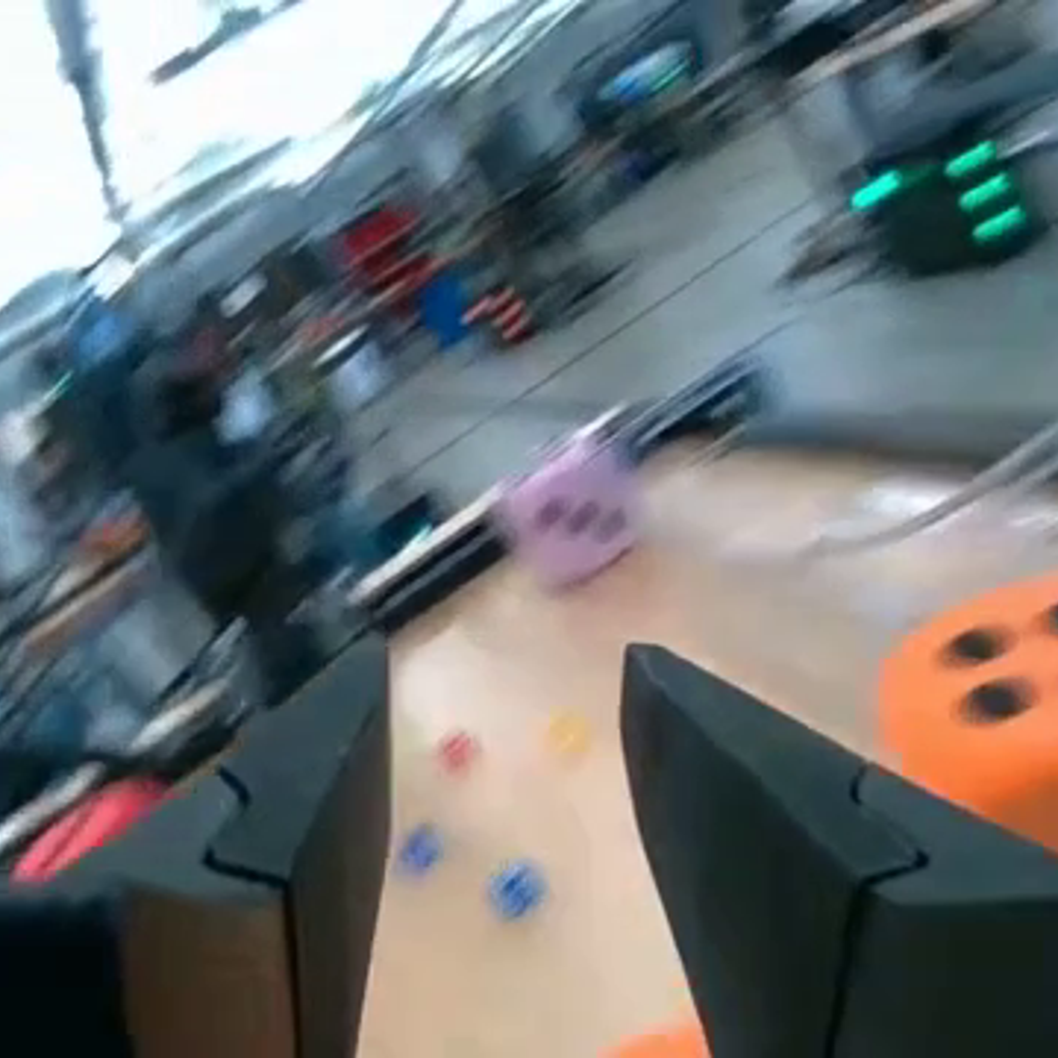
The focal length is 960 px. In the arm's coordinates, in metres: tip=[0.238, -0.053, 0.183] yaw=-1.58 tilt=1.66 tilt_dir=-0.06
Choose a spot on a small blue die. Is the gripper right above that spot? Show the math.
Small blue die: at (521, 886)
Where the gripper would land: below the image
Offset right in the image: about -0.083 m
Offset up in the image: about 0.247 m
Image right, in the arm's axes = (cos(yaw), sin(yaw)) = (cos(-1.58), sin(-1.58)) = (-0.009, -1.000)
Image up, in the arm's axes = (-sin(yaw), cos(yaw)) = (1.000, -0.009)
Move = offset right * image right + offset up * image up = -0.083 * (-0.009, -1.000) + 0.247 * (1.000, -0.009) = (0.248, 0.081) m
New position = tip + move = (0.238, -0.053) + (0.248, 0.081) = (0.486, 0.028) m
Distance to move = sqrt(0.248^2 + 0.081^2) = 0.261 m
Lined up (within 0.02 m)? 0.261 >= 0.02, so no
